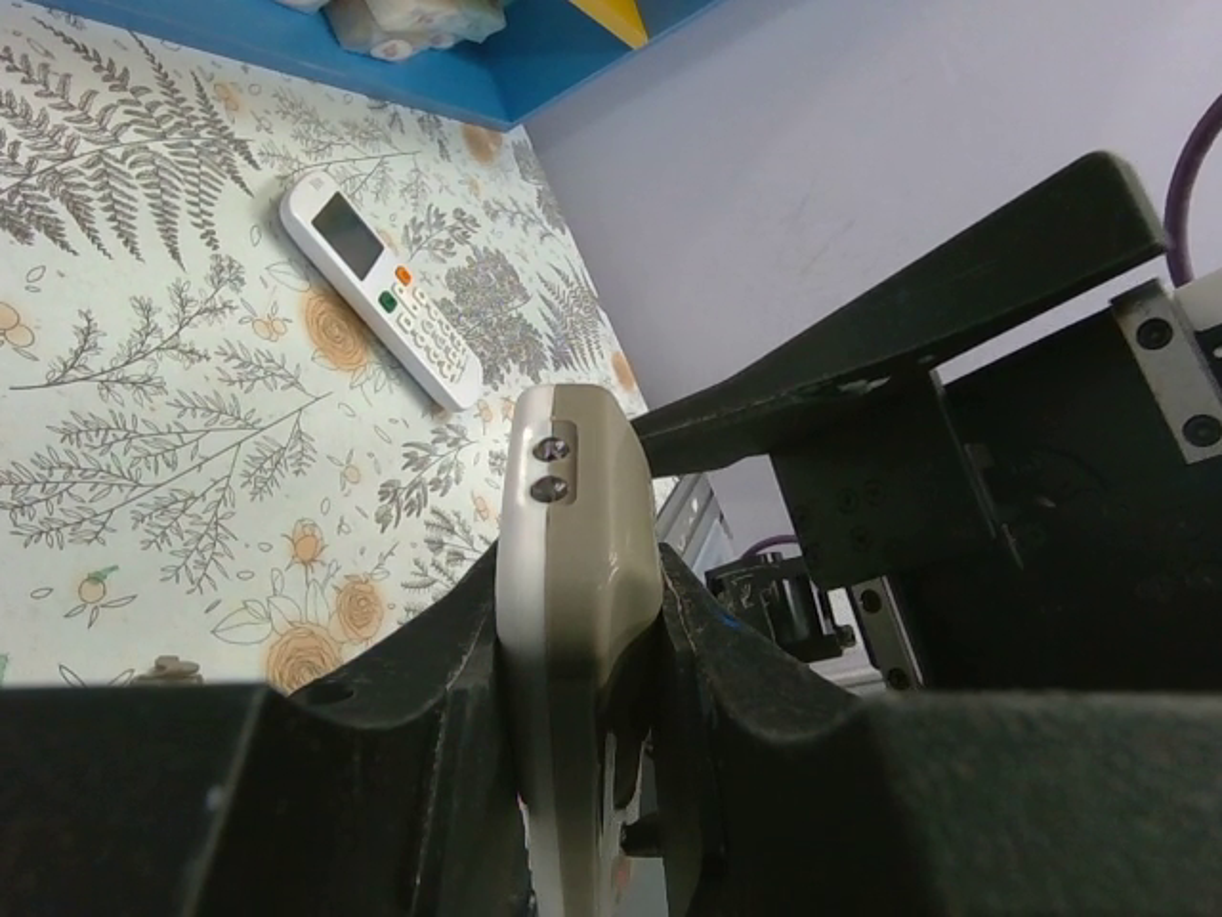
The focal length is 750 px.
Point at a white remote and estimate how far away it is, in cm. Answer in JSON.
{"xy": [325, 224], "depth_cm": 36.3}
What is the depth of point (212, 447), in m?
0.293
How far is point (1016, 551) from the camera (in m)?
0.161
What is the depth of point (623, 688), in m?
0.099
